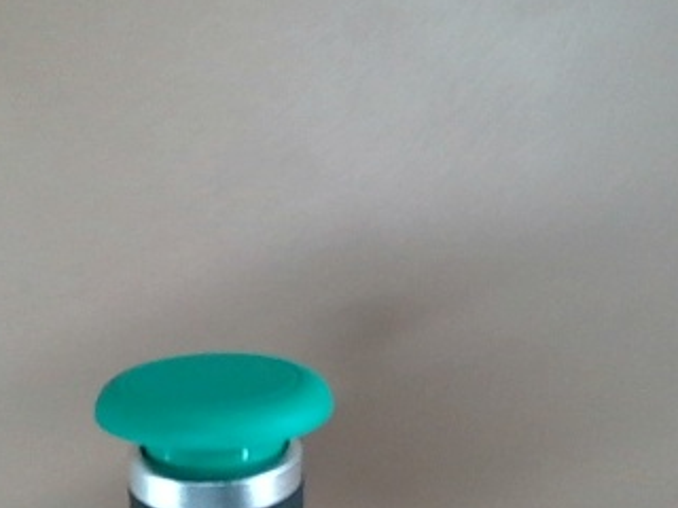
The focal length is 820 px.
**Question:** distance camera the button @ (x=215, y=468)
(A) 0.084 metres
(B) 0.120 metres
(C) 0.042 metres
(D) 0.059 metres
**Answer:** (B) 0.120 metres

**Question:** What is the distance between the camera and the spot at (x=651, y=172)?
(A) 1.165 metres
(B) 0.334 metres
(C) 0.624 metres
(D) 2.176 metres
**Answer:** (B) 0.334 metres

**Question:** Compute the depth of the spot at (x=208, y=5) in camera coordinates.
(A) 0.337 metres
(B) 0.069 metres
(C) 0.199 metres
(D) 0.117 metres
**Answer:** (A) 0.337 metres

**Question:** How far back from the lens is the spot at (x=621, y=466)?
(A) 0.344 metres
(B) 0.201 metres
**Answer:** (A) 0.344 metres

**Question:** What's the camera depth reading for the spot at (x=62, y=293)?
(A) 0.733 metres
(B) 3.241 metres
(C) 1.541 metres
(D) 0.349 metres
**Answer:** (D) 0.349 metres

